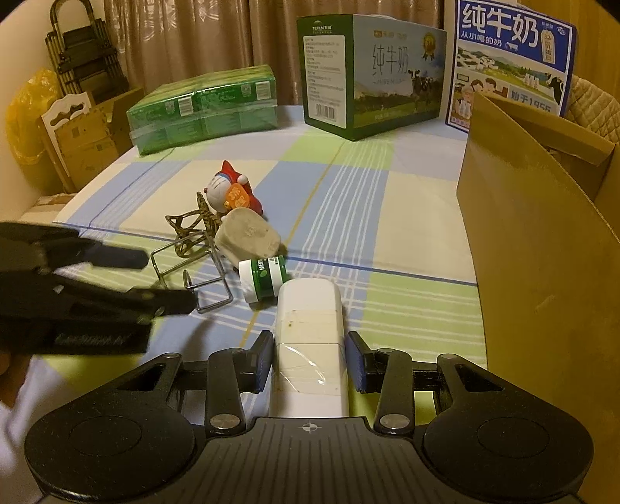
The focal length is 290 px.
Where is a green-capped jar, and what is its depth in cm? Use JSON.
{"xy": [263, 279], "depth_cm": 19.6}
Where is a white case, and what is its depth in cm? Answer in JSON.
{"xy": [310, 349], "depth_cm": 13.5}
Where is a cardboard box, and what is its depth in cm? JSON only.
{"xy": [543, 232], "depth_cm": 11.0}
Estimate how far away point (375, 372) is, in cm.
9.5
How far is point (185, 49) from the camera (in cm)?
113.7
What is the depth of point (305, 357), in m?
0.13
